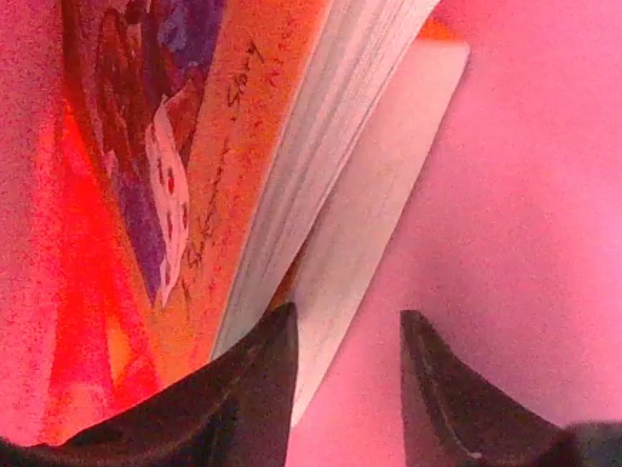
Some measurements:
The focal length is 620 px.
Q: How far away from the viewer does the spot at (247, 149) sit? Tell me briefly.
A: The spot at (247, 149) appears at a camera distance of 124 millimeters.
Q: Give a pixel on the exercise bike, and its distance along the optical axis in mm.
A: I can't tell, because I don't see any exercise bike.
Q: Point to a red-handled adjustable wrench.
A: This image doesn't seem to have a red-handled adjustable wrench in it.
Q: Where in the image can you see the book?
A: (241, 119)
